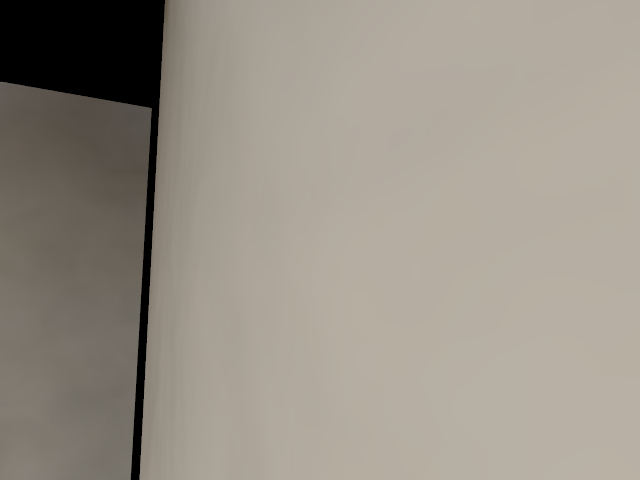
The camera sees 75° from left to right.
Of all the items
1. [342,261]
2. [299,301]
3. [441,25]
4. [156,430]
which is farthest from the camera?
[156,430]

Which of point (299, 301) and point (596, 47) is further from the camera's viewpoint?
point (299, 301)

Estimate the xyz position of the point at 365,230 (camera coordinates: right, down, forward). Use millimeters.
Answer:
(13, -3, 120)

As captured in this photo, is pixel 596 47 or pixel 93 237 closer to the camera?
pixel 596 47

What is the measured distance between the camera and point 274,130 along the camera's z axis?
20.4 cm

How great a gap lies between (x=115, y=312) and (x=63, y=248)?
502 millimetres

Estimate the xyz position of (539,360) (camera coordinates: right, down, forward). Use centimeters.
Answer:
(3.6, 2.0, 6.7)

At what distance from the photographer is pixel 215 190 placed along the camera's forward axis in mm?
340

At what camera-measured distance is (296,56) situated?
0.181 m

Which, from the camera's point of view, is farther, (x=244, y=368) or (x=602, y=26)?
(x=244, y=368)

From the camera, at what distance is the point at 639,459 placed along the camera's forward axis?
0.054 meters

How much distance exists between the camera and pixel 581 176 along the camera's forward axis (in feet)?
0.206

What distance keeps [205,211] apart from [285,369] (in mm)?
241

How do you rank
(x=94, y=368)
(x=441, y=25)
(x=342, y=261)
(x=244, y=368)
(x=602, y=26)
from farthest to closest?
(x=94, y=368)
(x=244, y=368)
(x=342, y=261)
(x=441, y=25)
(x=602, y=26)

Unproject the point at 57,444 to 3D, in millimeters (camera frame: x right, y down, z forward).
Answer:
(-1515, 1180, 2389)

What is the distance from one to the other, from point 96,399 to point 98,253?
88.9 cm

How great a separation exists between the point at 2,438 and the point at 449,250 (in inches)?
119.59

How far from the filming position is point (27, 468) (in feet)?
7.595

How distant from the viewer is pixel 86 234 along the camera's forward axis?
2.615 meters

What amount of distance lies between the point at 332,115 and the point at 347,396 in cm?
9.2

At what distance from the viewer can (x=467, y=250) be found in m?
0.083

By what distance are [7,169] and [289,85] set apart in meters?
2.986

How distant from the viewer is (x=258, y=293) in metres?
0.213
